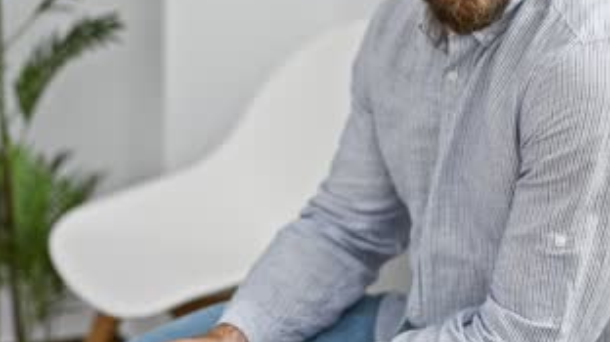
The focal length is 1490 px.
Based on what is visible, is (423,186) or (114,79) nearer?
(423,186)

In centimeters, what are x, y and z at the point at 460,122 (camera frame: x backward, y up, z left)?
(-179, 6, -19)

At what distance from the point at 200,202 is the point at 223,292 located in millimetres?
279

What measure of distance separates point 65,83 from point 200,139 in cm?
37

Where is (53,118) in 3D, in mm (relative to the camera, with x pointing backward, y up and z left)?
(-3343, 119, 565)

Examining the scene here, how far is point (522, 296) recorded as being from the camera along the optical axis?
5.28 feet

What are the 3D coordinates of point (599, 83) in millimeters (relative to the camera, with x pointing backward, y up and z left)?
(-1590, 93, -312)

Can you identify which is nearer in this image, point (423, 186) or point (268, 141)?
point (423, 186)

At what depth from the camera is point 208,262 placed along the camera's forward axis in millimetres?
2600

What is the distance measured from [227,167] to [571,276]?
4.56 feet

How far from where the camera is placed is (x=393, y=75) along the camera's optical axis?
196 centimetres

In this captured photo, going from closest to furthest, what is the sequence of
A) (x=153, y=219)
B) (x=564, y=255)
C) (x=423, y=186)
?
1. (x=564, y=255)
2. (x=423, y=186)
3. (x=153, y=219)

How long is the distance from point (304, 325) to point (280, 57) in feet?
4.27

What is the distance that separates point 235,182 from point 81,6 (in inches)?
26.5

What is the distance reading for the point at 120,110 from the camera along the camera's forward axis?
341cm

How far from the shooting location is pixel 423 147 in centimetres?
189

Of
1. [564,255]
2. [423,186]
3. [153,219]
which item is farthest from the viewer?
[153,219]

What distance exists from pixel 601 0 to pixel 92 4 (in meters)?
1.83

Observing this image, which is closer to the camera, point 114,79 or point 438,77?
point 438,77

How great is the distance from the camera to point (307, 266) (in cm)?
201

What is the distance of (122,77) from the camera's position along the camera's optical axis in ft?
11.1

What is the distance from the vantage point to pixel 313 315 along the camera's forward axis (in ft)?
6.57

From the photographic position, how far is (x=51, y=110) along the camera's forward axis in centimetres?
334
